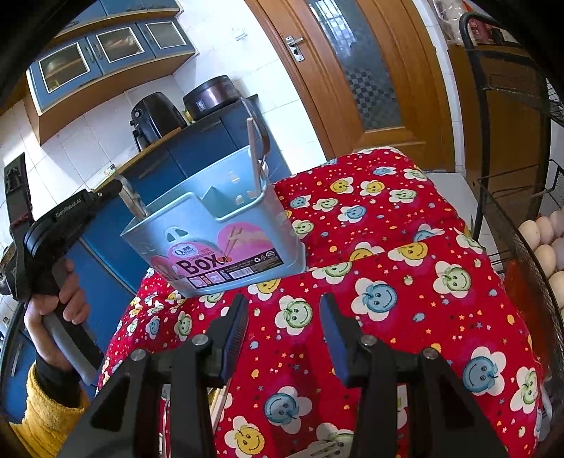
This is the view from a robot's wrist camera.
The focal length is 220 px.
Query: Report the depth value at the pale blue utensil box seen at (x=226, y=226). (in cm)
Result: Approximately 19.3 centimeters
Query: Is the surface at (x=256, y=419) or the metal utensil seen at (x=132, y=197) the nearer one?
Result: The surface at (x=256, y=419)
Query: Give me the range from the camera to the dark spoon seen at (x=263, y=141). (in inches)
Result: Approximately 6.7 inches
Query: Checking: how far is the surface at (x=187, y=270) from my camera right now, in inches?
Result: Approximately 9.3 inches
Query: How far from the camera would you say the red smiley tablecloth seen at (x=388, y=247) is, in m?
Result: Approximately 0.205 meters
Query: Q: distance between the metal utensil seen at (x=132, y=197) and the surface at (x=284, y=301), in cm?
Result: Approximately 24.4 centimeters
